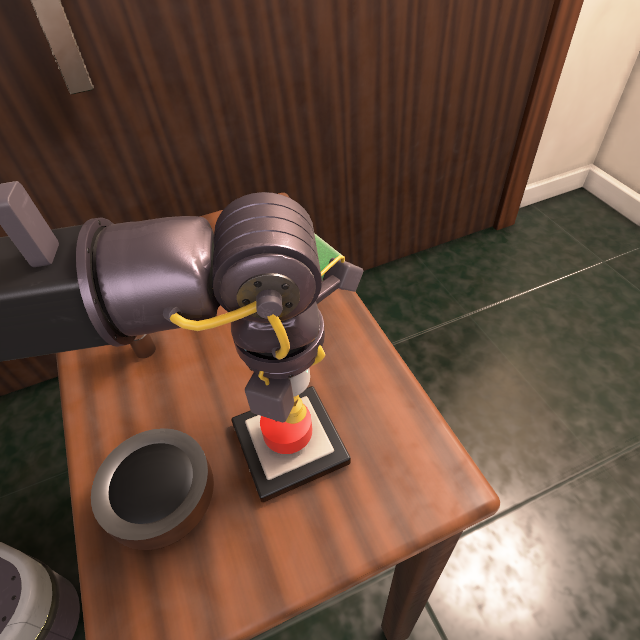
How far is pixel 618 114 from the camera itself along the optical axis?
1.917 m

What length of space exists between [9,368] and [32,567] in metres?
0.712

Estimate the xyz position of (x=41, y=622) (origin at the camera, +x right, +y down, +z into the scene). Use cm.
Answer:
(-55.1, 59.9, 97.9)

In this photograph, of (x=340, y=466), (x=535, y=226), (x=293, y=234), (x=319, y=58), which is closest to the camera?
(x=293, y=234)

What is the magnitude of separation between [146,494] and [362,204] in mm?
1320

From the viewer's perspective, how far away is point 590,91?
179.9 centimetres

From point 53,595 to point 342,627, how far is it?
622 mm

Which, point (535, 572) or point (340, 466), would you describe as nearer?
point (340, 466)

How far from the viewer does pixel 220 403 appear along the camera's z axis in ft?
1.885

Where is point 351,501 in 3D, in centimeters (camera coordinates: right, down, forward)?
(3.1, 18.1, 49.2)

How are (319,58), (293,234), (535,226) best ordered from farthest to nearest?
(535,226), (319,58), (293,234)

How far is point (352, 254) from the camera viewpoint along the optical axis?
177.1cm

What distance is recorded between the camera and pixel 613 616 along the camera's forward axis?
1.100 meters

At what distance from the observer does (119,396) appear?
1.927ft

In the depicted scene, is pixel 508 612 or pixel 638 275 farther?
pixel 638 275

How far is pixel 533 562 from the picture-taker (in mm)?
1180

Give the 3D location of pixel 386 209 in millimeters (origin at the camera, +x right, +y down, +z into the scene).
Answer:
(227, -377, 1688)

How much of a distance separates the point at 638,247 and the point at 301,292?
2.020 m

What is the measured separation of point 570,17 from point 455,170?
0.518m

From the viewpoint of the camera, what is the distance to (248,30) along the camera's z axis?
1124 mm

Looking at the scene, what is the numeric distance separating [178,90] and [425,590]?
3.722 ft

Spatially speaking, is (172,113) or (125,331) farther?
(172,113)

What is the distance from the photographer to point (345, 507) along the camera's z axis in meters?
0.489
